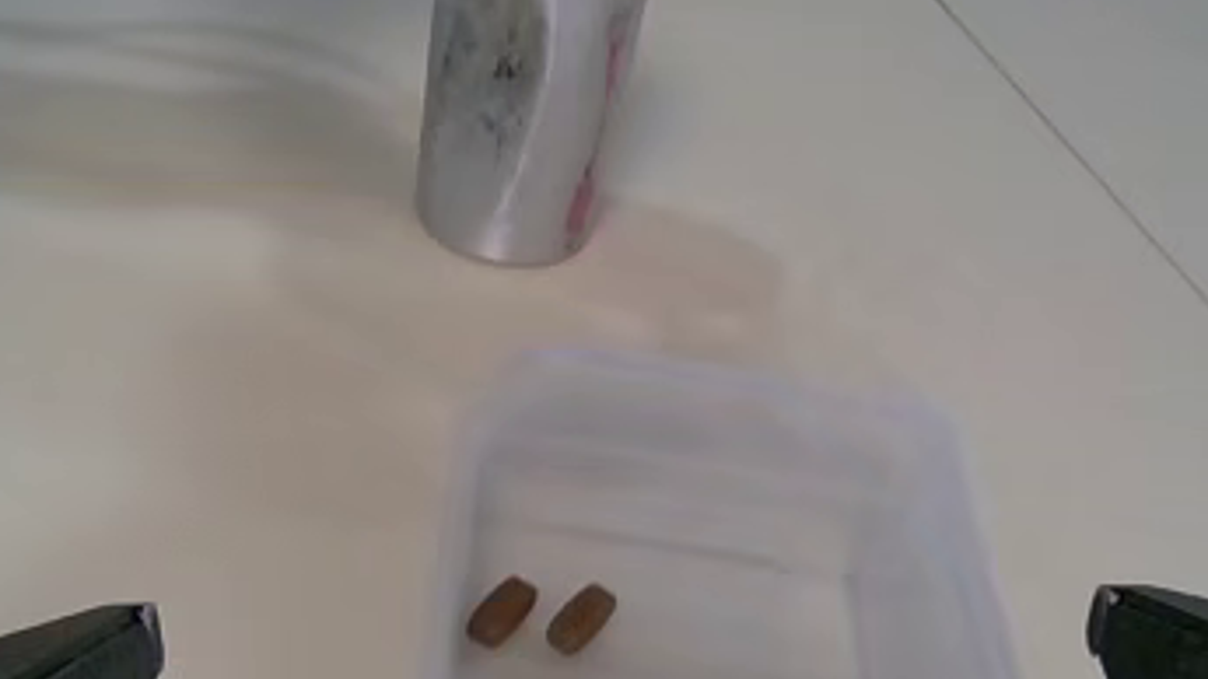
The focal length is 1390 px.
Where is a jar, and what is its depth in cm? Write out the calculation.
Location: (533, 43)
Endpoints: (433, 19), (630, 51)
Span in pixels = sqrt((630 - 433)**2 + (51 - 19)**2) = 200 px
Physical span ~ 5.6 cm
Depth = focal length * physical span / span in pixels = 1390 * 5.6 / 200 = 38.9 cm
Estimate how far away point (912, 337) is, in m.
0.425
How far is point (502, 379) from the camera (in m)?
0.375
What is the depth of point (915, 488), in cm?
36.4
